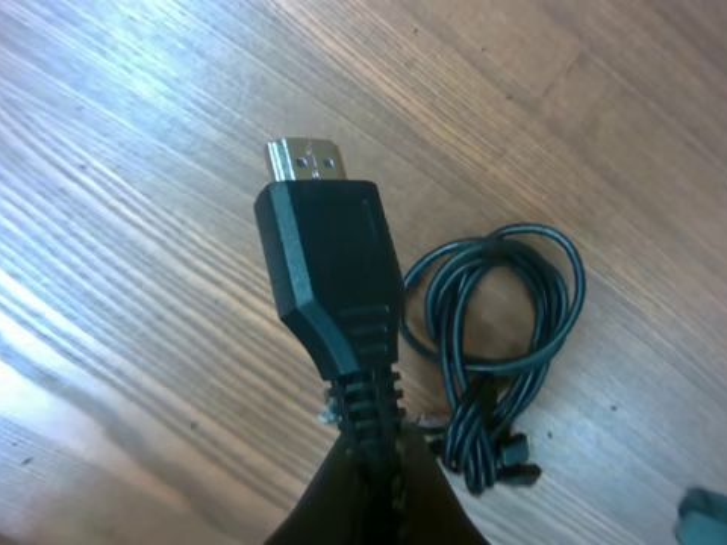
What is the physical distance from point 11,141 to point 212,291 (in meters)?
0.13

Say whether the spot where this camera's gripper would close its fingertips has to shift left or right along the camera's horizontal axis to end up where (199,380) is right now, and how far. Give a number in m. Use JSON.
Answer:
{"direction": "left", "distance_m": 0.099}

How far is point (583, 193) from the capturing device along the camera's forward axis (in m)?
0.30

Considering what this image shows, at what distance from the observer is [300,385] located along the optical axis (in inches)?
11.73

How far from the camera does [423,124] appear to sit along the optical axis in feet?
0.94

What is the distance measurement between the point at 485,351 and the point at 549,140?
0.14 m

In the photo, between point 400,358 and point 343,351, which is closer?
point 343,351

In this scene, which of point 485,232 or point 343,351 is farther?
point 485,232

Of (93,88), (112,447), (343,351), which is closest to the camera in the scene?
(343,351)

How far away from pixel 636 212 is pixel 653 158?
0.117 ft

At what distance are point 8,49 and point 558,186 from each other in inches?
12.25

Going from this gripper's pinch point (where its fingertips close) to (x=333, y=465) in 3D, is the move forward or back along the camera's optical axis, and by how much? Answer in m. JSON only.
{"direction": "back", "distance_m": 0.021}

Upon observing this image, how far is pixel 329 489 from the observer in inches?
2.62

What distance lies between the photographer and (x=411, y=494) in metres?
0.07

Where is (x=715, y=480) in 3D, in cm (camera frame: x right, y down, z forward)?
(25.5, 15.1, 34.1)

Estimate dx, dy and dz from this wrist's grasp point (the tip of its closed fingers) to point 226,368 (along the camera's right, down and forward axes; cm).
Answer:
(-8.4, 2.3, 19.7)

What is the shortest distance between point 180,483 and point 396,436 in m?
0.26

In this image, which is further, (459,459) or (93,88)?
(459,459)

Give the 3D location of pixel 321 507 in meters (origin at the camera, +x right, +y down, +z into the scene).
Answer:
(-0.005, 0.030, 0.062)

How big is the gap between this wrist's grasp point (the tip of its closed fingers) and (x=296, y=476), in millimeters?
234

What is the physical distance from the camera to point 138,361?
0.29 meters

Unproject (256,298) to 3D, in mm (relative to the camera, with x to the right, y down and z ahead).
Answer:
(-62, 15, 288)

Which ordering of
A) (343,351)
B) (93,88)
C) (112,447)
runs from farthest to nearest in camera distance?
1. (112,447)
2. (93,88)
3. (343,351)

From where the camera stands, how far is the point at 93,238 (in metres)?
0.28

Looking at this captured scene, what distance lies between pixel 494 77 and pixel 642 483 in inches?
11.56

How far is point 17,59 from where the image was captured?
0.849 ft

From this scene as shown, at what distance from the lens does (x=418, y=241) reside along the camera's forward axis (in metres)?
0.29
